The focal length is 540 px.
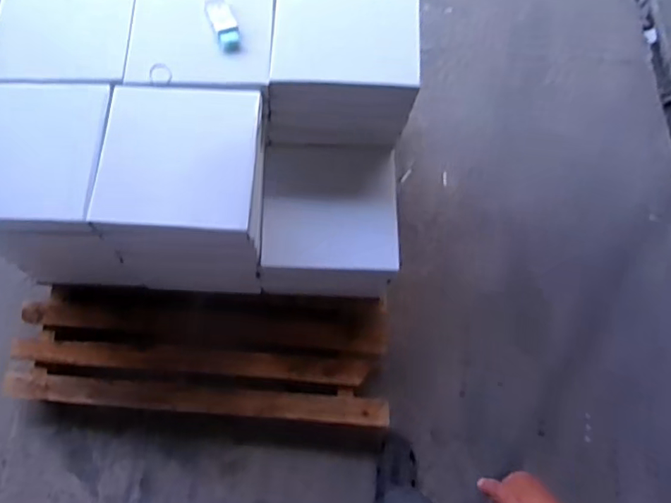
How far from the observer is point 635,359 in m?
1.640

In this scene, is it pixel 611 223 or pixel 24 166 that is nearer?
pixel 24 166

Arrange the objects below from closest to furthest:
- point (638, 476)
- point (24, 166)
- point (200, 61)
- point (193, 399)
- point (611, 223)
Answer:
point (24, 166) → point (200, 61) → point (193, 399) → point (638, 476) → point (611, 223)

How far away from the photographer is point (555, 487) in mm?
1530

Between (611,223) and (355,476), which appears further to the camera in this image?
(611,223)

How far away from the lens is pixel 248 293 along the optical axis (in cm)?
143.8

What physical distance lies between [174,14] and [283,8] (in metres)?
0.247

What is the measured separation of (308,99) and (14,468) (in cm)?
127.7

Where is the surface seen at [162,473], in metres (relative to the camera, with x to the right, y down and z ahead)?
(-0.470, 0.595, 1.420)

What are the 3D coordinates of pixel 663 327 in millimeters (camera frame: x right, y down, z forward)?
(896, 207, 1668)

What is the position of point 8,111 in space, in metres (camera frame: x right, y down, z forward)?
(-0.701, -0.301, 1.049)

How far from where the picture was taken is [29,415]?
142.0 centimetres

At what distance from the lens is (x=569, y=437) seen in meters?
1.573

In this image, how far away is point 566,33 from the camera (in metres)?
2.011

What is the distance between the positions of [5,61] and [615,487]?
182.4 cm

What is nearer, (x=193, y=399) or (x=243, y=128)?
(x=243, y=128)

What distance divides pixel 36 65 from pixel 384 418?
119.8 cm

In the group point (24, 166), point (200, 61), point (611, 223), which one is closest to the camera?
point (24, 166)

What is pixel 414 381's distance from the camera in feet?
5.157

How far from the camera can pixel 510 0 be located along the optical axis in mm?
2028

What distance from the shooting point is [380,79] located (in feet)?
3.827

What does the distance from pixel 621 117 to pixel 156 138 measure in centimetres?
154.9

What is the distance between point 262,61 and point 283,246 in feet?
1.406
